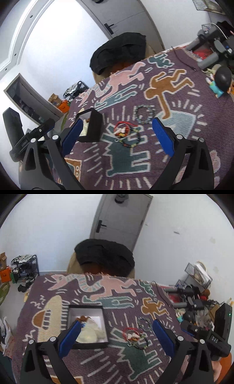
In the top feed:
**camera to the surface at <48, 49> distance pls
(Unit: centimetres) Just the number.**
135.0

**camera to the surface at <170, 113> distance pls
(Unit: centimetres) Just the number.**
20.9

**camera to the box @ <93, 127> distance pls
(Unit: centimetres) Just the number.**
28.7

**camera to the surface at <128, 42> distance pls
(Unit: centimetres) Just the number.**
55.7

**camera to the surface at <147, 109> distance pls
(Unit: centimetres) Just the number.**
26.2

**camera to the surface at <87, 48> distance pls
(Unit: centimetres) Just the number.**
148.9

